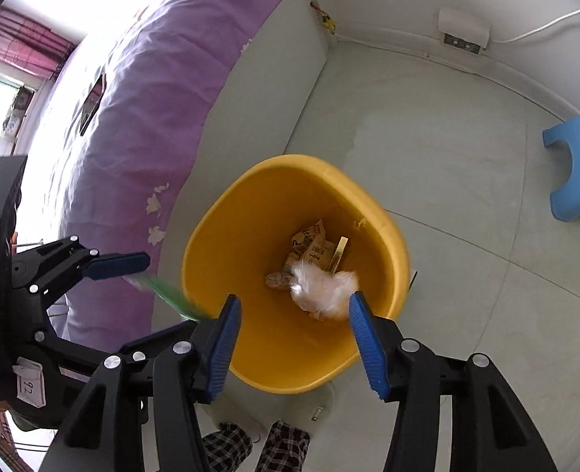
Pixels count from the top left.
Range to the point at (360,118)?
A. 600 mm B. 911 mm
A.
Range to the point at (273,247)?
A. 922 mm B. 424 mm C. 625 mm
B.
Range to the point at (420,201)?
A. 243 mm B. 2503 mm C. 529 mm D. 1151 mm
C.
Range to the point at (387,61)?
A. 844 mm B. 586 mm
B.
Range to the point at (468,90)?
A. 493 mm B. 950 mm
A.
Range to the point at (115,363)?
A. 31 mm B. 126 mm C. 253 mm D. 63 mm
D.
